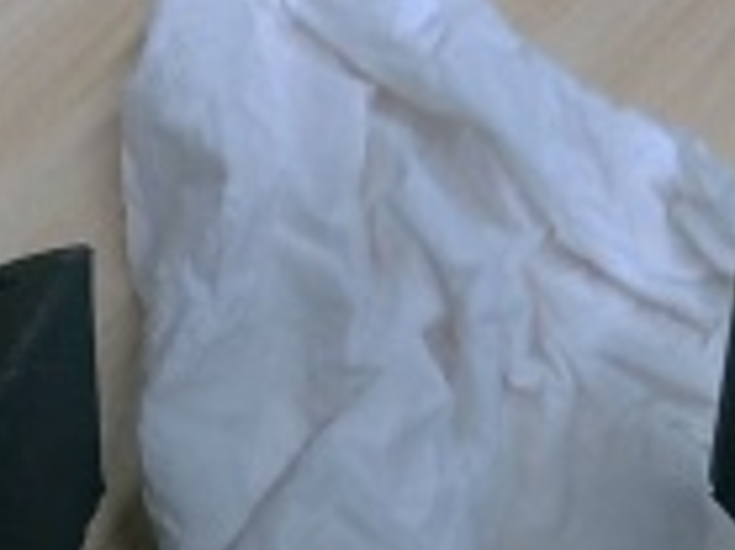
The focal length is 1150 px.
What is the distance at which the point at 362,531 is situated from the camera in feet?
0.301

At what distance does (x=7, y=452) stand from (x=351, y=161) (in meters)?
0.052

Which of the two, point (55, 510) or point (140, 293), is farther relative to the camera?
point (140, 293)

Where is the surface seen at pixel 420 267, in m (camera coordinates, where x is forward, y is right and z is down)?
(0.108, 0.005, -0.001)

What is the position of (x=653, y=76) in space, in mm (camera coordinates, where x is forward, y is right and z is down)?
(146, 36, -25)

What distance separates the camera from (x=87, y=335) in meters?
0.092

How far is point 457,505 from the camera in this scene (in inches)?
3.75

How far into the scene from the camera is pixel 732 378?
9.4 cm

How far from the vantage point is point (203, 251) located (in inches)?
4.09

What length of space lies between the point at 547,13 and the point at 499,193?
1.80 inches

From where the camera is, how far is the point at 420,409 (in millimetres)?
98

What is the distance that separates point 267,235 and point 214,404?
0.056 ft

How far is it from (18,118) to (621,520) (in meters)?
0.081

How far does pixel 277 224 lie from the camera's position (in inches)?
4.18

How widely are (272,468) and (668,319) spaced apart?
39 mm

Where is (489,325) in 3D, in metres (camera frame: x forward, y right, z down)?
(0.104, 0.011, 0.004)

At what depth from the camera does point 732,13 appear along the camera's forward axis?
0.501 feet

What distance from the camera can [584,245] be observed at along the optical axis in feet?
0.364
